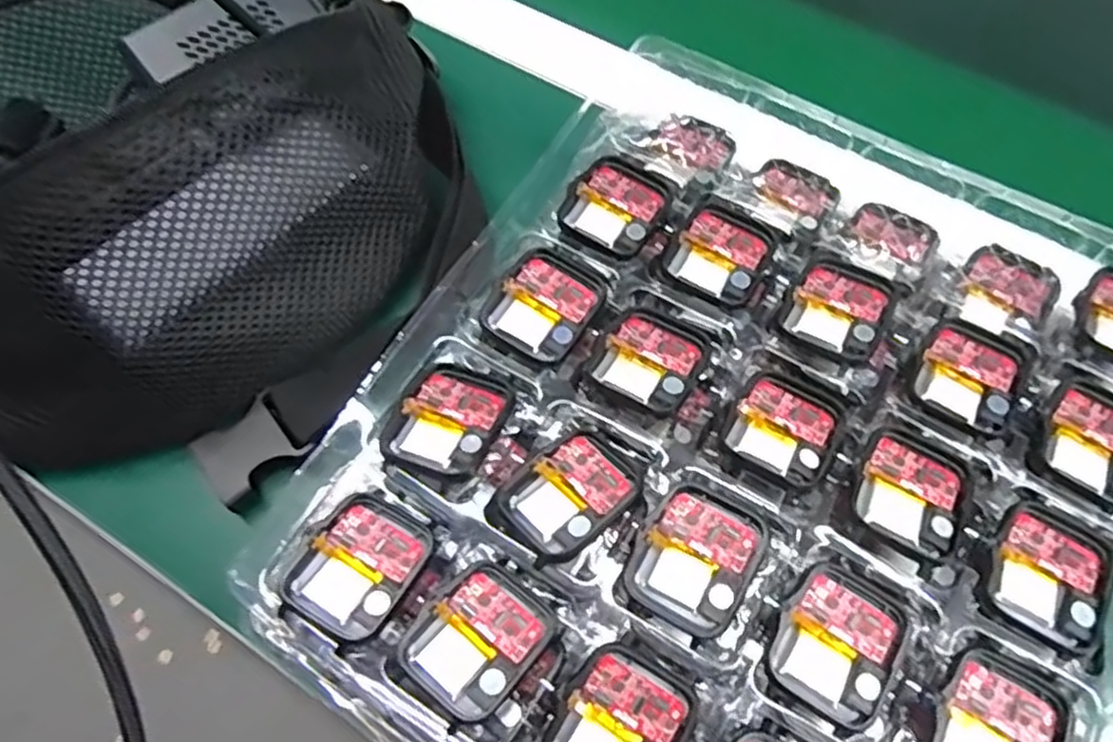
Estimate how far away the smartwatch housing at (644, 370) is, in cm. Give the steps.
Edge pixels: (602, 342), (693, 388)
True size ≈ 3.8 cm
Size in pixels = √((693 − 602)² + (388 − 342)²) = 102 px
Focal length ≈ 720 px
Distance = focal length × true size ÷ size in pixels = 720 × 3.8 ÷ 102 = 26.8 cm
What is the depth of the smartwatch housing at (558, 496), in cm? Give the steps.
Edge pixels: (520, 540), (610, 449)
True size ≈ 4.3 cm
Size in pixels = √((610 − 520)² + (540 − 449)²) = 128 px
Distance = focal length × true size ÷ size in pixels = 720 × 4.3 ÷ 128 = 24.2 cm
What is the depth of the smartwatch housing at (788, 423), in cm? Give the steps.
Edge pixels: (733, 407), (829, 455)
True size ≈ 3.8 cm
Size in pixels = √((829 − 733)² + (455 − 407)²) = 107 px
Distance = focal length × true size ÷ size in pixels = 720 × 3.8 ÷ 107 = 25.6 cm
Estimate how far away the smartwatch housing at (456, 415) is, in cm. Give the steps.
Edge pixels: (472, 376), (430, 474)
True size ≈ 3.7 cm
Size in pixels = √((472 − 430)² + (474 − 376)²) = 107 px
Distance = focal length × true size ÷ size in pixels = 720 × 3.7 ÷ 107 = 24.9 cm
